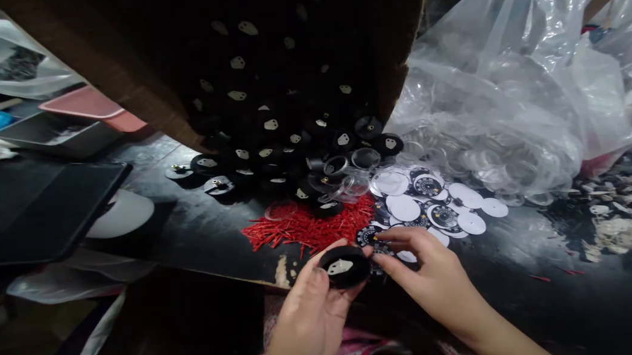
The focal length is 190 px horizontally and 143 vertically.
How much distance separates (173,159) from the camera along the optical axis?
435mm

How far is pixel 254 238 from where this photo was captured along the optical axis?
0.297m

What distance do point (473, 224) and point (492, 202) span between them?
72 millimetres

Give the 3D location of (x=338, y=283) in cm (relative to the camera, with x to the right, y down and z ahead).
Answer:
(2.3, 14.1, 18.5)

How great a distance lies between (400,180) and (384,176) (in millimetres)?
28

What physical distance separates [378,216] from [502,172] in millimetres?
244

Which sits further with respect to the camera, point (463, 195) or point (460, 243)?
point (463, 195)

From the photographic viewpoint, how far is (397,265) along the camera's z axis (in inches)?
6.79

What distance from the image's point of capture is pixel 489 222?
247 mm

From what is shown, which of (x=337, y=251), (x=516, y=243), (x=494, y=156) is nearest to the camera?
(x=337, y=251)

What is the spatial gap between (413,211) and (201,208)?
1.083 ft

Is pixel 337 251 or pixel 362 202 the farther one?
pixel 362 202

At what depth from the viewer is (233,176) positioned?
0.366 m

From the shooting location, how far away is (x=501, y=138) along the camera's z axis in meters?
0.280

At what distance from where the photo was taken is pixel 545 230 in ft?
0.728

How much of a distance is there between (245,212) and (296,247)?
0.111 meters

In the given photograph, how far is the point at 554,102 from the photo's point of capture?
250 millimetres

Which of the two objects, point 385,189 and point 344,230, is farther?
point 385,189

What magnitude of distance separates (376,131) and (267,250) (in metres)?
0.292

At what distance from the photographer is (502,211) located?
25.4 cm

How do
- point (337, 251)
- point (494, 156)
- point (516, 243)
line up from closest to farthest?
1. point (337, 251)
2. point (516, 243)
3. point (494, 156)

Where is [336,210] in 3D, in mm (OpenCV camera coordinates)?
(30, 65, 278)

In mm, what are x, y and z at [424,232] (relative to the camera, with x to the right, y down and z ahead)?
(115, 80, 183)
